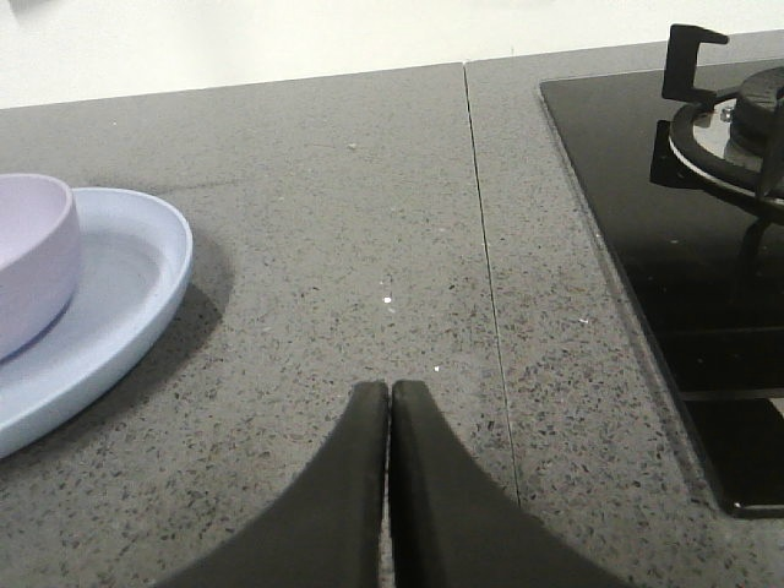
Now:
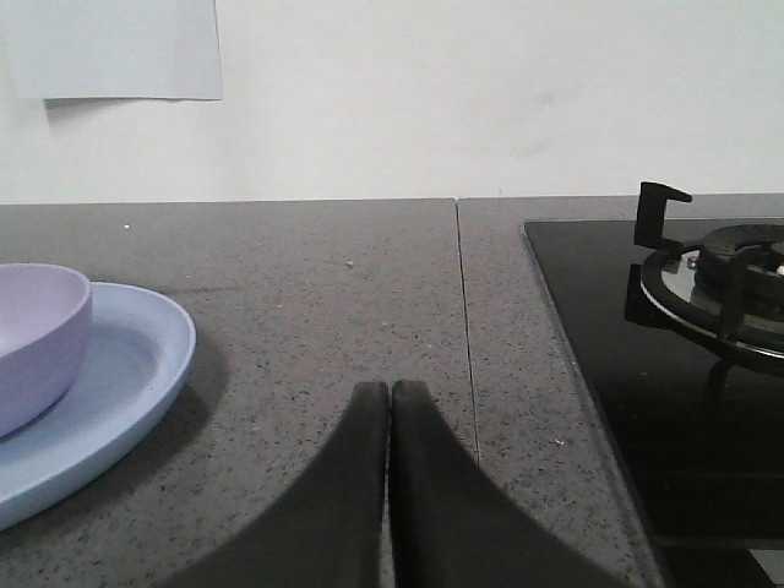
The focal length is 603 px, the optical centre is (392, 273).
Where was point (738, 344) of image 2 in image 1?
[777, 202]
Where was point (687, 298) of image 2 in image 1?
[721, 154]
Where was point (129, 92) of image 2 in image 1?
out of view
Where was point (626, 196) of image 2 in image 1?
[653, 43]
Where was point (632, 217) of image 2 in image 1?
[660, 67]
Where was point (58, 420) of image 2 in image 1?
[64, 334]
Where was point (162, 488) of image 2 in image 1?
[176, 395]
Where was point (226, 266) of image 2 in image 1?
[222, 159]
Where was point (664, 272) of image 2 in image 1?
[695, 127]
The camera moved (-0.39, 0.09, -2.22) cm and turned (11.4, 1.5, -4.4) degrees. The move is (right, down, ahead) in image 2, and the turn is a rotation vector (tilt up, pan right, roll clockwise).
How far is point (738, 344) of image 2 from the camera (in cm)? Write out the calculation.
Match in image 1: (777, 202)
Lens distortion: small
With the camera's turn undone = (777, 202) rotated by (-11.4, -1.5, 4.4) degrees = (755, 351)
Parallax in x = 755 − 738 = 17 px
Pixels from centre = 755 − 392 = 363 px
Depth = (focal length × move right − pixels from centre × move ahead) ÷ parallax = (603 × (-0.39) − 363 × (-2.22)) ÷ 17 = (-235.17 − (-805.86)) ÷ 17 = 570.69 ÷ 17 = 33.6 cm
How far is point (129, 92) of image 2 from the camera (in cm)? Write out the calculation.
Match in image 1: out of view, so can't triangulate
Estimated depth ≈ 64.4 cm
